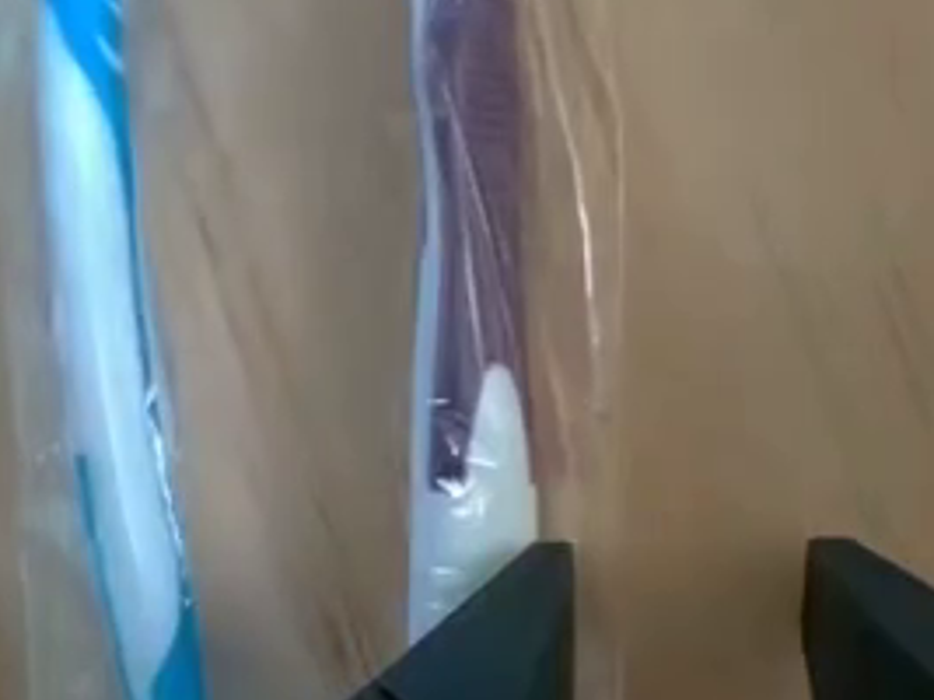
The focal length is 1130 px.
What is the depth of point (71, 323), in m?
0.117
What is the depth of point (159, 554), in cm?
11.6
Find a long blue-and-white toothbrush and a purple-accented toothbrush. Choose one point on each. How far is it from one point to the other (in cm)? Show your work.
Long blue-and-white toothbrush: at (113, 400), depth ≈ 11.7 cm
Purple-accented toothbrush: at (473, 383), depth ≈ 11.4 cm
Difference across the image ≈ 3.8 cm
Depth difference = 11.7 - 11.4 = 0.3 cm
Distance = √(difference across the image² + depth difference²) = √(3.8² + 0.3²) = 3.8 cm
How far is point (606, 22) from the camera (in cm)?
11.4
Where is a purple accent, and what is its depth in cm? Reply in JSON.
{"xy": [473, 57], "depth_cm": 11.6}
